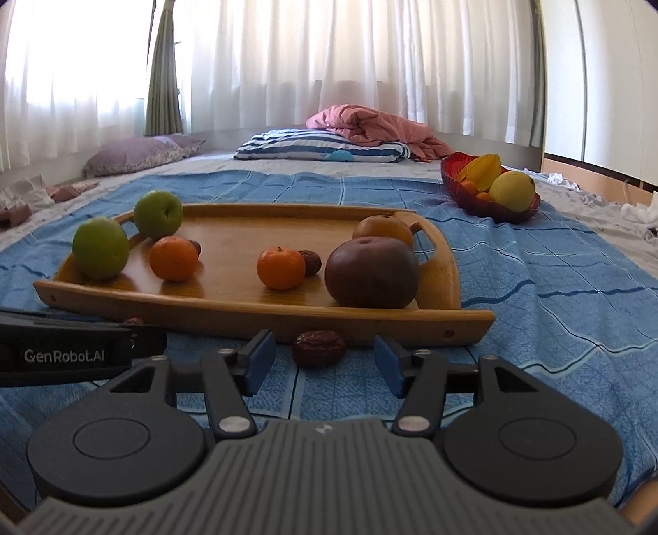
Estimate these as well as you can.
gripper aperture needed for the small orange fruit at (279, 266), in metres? around 0.037 m
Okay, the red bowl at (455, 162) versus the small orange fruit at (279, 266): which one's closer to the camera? the small orange fruit
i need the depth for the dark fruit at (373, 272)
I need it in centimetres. around 18.9 cm
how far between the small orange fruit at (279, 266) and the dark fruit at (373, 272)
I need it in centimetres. around 7.1 cm
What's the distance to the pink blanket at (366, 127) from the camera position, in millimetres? around 1120 mm
